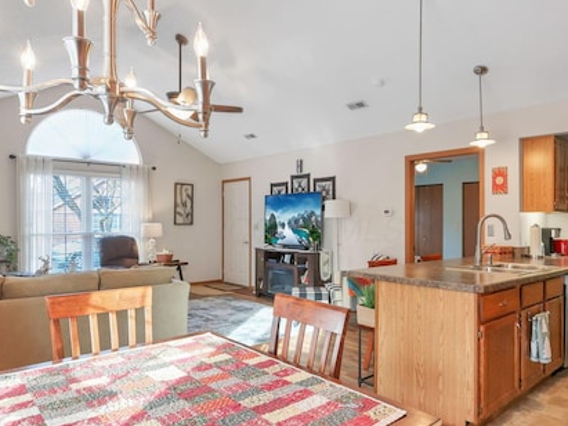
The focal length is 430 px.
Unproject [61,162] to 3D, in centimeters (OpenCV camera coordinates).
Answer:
(-347, -78, 714)

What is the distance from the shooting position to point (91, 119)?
24.8 ft

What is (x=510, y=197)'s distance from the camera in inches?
177

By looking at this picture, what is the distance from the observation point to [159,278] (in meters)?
4.01

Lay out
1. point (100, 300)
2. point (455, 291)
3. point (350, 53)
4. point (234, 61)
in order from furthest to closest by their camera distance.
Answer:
point (234, 61), point (350, 53), point (455, 291), point (100, 300)

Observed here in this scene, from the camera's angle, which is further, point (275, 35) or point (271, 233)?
point (271, 233)

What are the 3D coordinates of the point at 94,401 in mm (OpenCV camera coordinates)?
(-527, 530, 1241)

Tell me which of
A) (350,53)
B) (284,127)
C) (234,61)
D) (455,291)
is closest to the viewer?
(455,291)

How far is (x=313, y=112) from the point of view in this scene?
19.3 feet

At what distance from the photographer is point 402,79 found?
4.55 metres

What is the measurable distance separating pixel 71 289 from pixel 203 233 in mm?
5181

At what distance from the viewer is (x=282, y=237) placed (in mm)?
7096

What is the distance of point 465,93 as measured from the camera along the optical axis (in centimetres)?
446

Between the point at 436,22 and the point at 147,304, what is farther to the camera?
the point at 436,22

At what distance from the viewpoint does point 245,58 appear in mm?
5127

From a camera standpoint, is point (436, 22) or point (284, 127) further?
point (284, 127)

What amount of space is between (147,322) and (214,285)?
6537mm

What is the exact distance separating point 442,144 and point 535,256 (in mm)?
1712

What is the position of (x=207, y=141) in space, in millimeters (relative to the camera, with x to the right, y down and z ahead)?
(-1392, -1315, 8281)

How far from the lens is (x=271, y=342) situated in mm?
1876

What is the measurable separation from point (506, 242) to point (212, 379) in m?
4.14

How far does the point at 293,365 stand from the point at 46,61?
5063mm

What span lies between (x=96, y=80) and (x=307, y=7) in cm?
291
